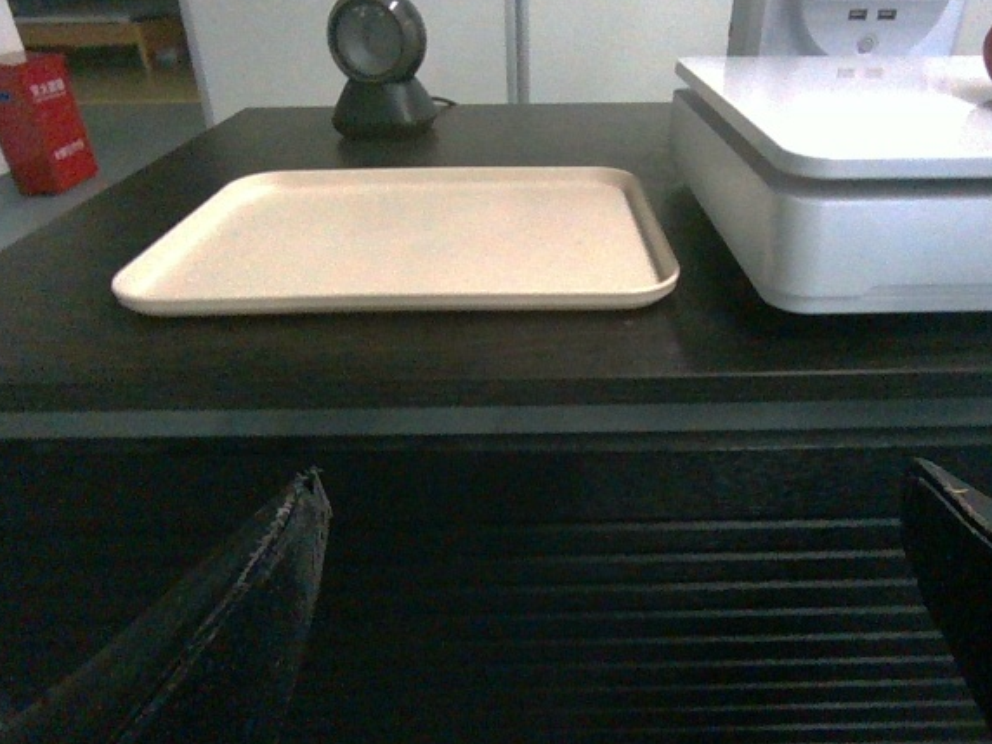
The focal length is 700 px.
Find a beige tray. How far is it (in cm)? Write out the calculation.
Location: (401, 240)
Opposite edges: (151, 244), (664, 236)
Size in the image = √((664 - 151)² + (244 - 236)²) = 513 px
Actual size ≈ 30.5 cm
Distance = focal length × actual size / size in the image = 700 × 30.5 / 513 = 41.6 cm
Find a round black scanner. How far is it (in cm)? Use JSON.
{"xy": [377, 61], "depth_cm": 65.9}
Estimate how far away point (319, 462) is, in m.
0.320
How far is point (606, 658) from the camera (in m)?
0.386
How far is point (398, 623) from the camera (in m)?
0.364
